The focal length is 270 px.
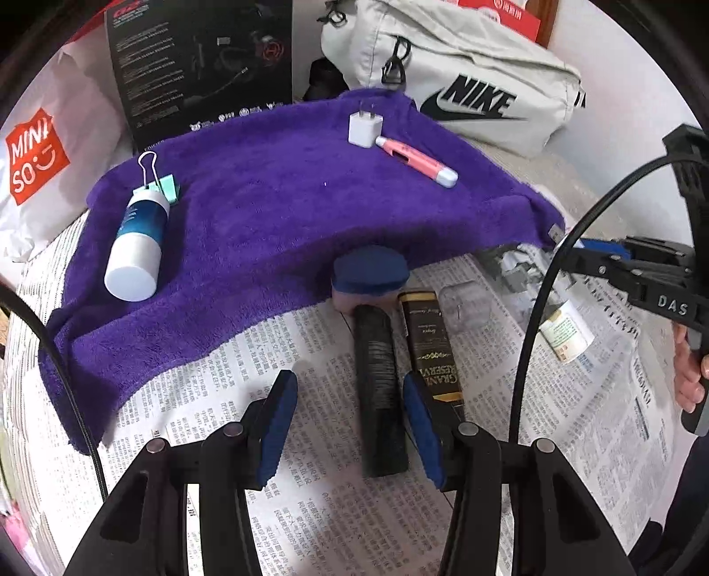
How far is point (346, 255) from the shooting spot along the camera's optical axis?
121 mm

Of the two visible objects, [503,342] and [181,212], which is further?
[181,212]

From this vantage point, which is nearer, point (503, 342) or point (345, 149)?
point (503, 342)

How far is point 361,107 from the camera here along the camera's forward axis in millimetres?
237

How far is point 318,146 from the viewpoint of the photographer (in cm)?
22.7

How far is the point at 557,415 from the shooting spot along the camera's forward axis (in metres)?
0.12

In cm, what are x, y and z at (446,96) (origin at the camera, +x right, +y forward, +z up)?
(11.1, 22.9, 24.5)

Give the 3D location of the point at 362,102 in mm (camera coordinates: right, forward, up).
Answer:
(14, 235, 226)

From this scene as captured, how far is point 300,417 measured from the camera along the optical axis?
118 mm

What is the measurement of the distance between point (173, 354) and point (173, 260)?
7.1 cm

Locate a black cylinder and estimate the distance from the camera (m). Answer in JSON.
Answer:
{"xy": [381, 390], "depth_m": 0.115}

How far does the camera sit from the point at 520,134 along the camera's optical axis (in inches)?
9.96

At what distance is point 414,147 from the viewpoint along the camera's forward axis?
9.35 inches

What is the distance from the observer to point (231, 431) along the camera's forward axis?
73 mm

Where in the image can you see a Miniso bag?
(36, 151)

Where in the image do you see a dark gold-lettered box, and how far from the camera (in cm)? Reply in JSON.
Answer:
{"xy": [432, 346], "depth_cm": 12.9}

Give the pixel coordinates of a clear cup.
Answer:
(465, 306)

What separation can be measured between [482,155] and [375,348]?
0.20 meters

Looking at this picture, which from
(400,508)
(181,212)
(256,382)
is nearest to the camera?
(400,508)

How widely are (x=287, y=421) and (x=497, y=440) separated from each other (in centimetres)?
7.7

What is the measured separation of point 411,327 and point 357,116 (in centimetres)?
21.2
